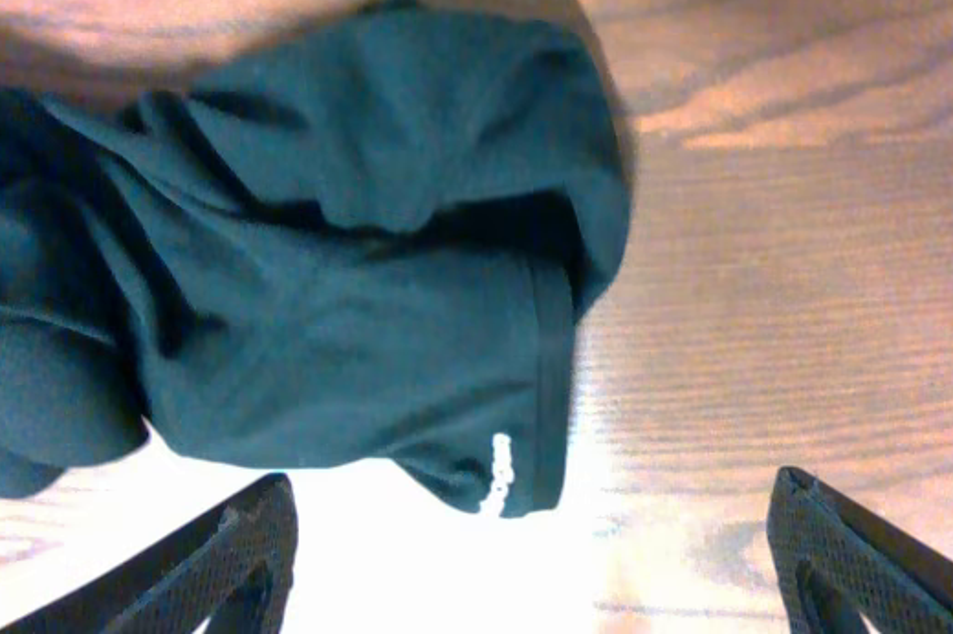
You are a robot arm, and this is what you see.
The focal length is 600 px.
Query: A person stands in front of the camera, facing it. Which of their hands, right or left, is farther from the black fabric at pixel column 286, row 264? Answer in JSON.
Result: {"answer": "left"}
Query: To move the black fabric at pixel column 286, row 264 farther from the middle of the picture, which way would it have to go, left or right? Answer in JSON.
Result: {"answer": "left"}
